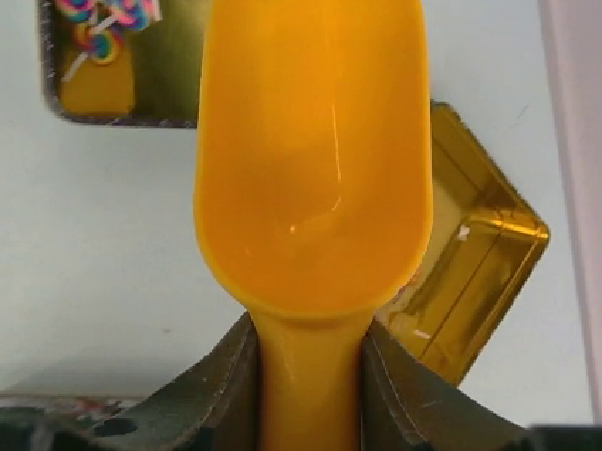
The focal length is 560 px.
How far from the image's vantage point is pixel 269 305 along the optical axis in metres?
0.120

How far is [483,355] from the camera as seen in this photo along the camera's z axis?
0.509m

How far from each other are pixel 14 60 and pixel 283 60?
211mm

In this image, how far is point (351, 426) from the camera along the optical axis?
119mm

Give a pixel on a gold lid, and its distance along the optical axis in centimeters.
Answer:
[479, 253], 46.9 centimeters

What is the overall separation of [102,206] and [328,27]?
0.221 meters

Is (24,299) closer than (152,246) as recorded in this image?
Yes

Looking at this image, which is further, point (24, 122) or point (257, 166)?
point (24, 122)

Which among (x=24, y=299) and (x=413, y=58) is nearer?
(x=413, y=58)

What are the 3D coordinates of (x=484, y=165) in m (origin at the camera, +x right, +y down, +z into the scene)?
(0.133, -0.043, 0.402)

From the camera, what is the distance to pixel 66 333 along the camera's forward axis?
328 mm

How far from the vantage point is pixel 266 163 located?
135 millimetres

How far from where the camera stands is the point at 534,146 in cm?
48.5

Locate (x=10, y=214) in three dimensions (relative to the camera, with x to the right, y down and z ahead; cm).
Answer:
(-15.7, -0.6, 30.3)

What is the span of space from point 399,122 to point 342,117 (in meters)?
0.014

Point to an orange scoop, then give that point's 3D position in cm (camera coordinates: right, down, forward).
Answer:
[315,125], at (0.4, -2.4, 13.7)

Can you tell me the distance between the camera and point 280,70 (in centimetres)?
14.2

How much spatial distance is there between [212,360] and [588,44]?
472 mm

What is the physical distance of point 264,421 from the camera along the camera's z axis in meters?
0.114
